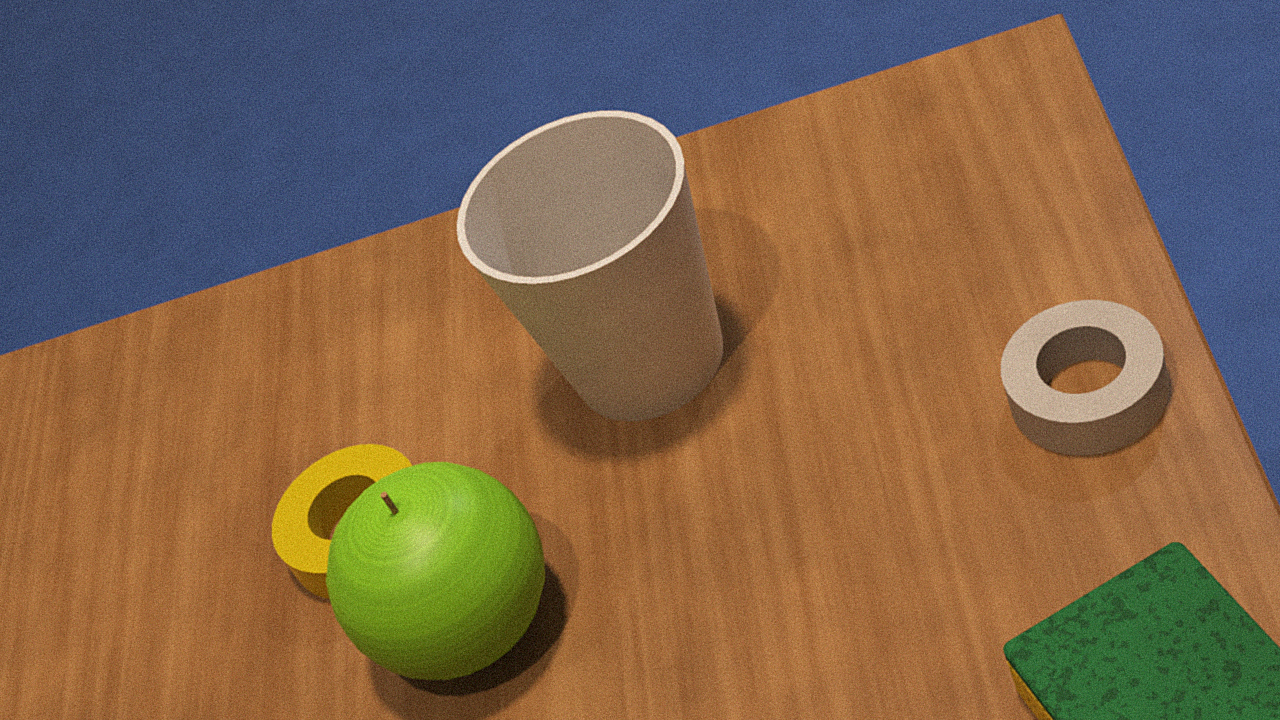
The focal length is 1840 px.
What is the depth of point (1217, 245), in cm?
186.8
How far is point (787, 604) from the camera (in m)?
0.66
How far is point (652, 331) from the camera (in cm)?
69.7
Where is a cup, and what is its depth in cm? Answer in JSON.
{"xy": [577, 217], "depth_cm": 74.7}
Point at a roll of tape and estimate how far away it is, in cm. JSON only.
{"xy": [1096, 410], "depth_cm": 64.7}
